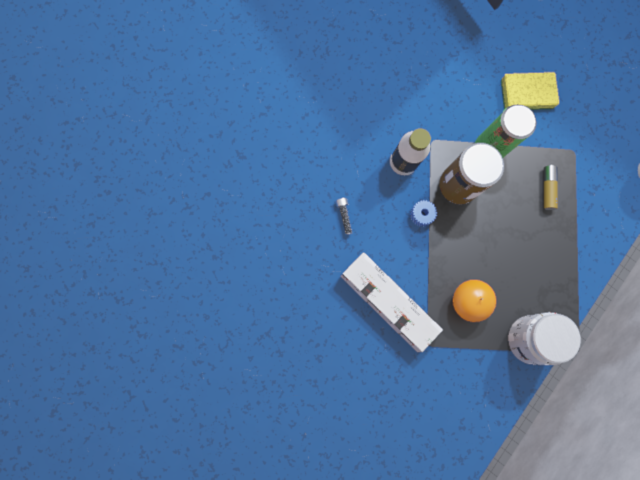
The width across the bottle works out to 4.3 cm.
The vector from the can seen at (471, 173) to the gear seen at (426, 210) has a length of 11.9 cm.
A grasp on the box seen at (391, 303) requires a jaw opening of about 4.9 cm.
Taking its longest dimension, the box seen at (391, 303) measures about 16.5 cm.
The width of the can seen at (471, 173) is 6.2 cm.
